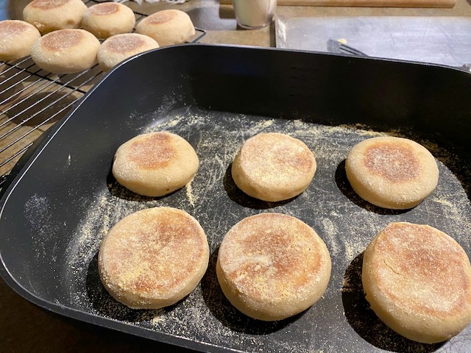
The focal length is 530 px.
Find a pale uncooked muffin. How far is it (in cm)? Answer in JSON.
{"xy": [272, 266], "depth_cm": 42.0}
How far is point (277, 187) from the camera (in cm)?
48.0
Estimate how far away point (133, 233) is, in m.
0.446
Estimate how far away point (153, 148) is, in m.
0.509
